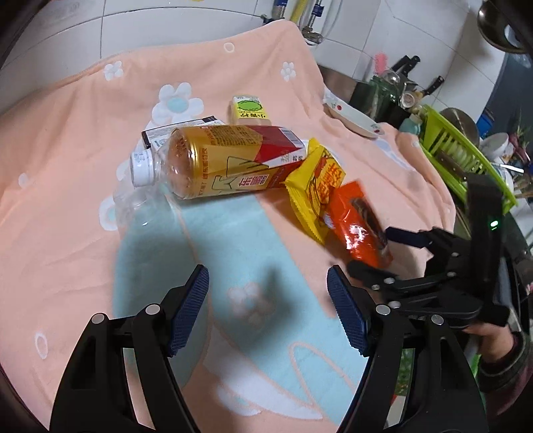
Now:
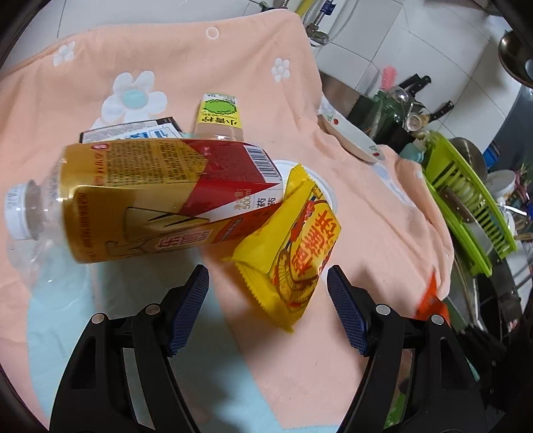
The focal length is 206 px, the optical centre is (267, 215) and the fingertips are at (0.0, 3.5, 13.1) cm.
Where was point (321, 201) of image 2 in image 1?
[330, 157]
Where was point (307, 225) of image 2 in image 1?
[323, 171]
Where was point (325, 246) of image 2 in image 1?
[335, 184]
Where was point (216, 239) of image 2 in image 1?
[269, 184]
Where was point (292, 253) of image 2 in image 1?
[316, 184]
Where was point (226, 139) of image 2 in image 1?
[265, 125]
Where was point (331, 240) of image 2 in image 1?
[339, 180]
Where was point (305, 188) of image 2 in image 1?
[319, 150]
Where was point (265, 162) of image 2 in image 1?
[293, 137]
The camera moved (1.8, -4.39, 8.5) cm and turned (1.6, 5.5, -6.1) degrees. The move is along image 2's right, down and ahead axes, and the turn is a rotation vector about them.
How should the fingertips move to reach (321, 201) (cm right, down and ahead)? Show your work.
Same point in image 1: (330, 157)
Lens distortion: too large to triangulate
Depth by eye ≈ 14.8 cm
Right of the camera = (x - centre x) · depth / focal length = (321 - 267) · 14.8 / 206 = 3.9 cm
Down from the camera = (y - centre y) · depth / focal length = (201 - 215) · 14.8 / 206 = -1.0 cm
Offset = (right, down, depth) - fingertips = (3.9, -1.0, 14.8) - (0.0, 3.5, 13.1) = (3.9, -4.5, 1.7) cm
If I closed now, would that point be between the fingertips? no
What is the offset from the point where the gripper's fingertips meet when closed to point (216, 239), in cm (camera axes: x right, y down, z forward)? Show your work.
Same point in image 1: (269, 184)
Lens distortion: small
Without the rotation = (269, 184) rotated by (-1.6, -5.5, 6.1) degrees = (252, 189)
Shift in y = 189 - 239 = -50 px
Pixels from centre = 189 - 215 = -26 px
Depth = (focal length · move down - pixels from centre · move ahead) / shift = (206 · (-4.39) - (-26) · 8.5) / (-50) = (-904.34 - (-221)) / (-50) = -683.34 / (-50) = 13.7 cm
Right of the camera ≈ -3.5 cm
Down from the camera ≈ 1.7 cm
Offset = (right, down, depth) - fingertips = (-3.5, 1.7, 13.7) - (0.0, 3.5, 13.1) = (-3.5, -1.8, 0.6) cm
If I closed now, would that point be between the fingertips? maybe
